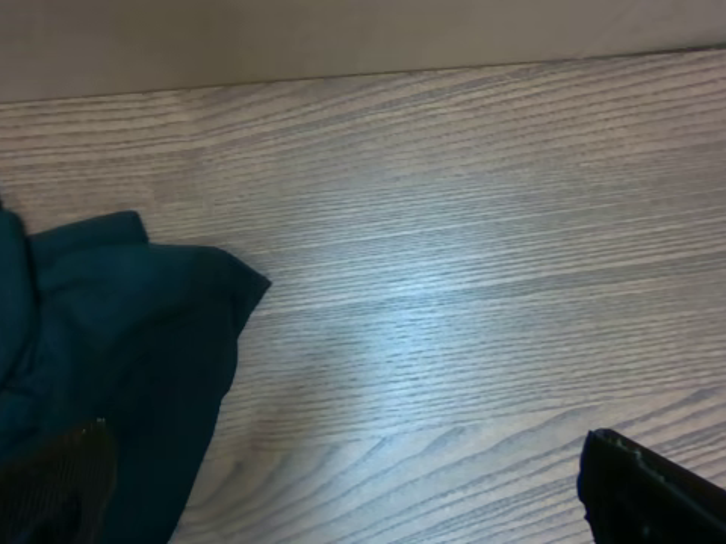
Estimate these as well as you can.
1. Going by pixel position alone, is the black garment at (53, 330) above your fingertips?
Yes.
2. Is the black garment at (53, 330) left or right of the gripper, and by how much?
Best guess: 18.1 centimetres left.
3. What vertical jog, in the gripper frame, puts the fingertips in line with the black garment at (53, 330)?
It's 9.2 centimetres down in the gripper's frame.
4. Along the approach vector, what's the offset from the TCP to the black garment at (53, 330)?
About 18.3 centimetres.
